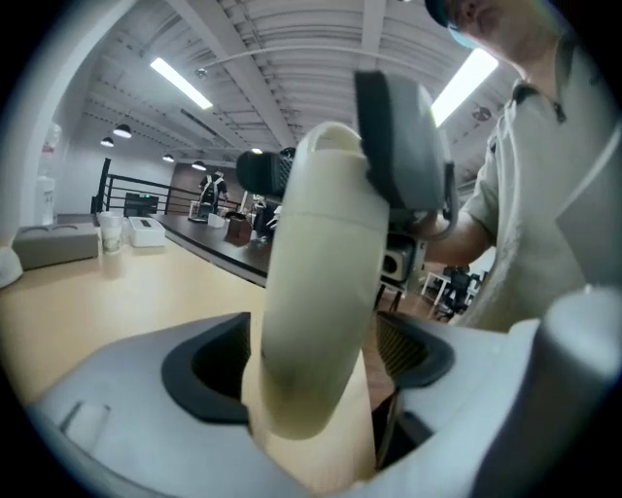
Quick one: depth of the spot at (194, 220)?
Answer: 36.5 inches
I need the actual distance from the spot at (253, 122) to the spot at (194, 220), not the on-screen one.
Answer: 128.4 inches
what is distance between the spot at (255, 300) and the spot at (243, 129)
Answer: 177.5 inches
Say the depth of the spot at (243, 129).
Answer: 122.7 inches
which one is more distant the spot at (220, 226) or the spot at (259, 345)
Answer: the spot at (220, 226)
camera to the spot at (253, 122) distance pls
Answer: 107.8 inches
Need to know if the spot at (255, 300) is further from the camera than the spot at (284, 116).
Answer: nope
